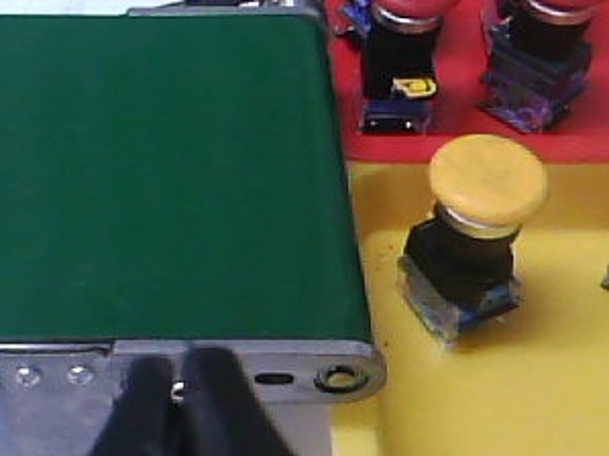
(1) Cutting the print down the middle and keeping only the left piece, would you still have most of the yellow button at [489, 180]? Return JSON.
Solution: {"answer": "no"}
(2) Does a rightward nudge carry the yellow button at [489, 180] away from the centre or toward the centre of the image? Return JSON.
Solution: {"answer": "away from the centre"}
